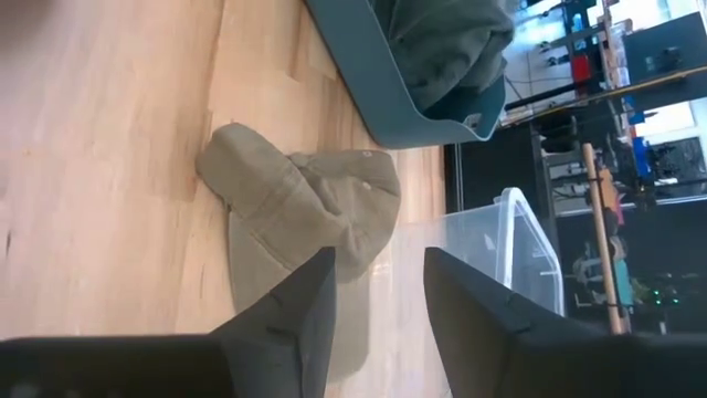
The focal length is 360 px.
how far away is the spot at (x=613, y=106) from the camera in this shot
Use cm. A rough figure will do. About 257 centimetres from the camera.
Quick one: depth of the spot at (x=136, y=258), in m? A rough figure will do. Somewhere near 0.22 metres.
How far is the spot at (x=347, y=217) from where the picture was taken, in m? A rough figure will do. The depth is 0.27 metres.
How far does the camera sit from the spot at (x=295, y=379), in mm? It's roughly 55 millimetres from the lens.
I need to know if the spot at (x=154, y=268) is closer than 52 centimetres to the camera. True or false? true
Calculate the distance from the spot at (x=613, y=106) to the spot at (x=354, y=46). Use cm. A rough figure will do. It comes to 297 centimetres.
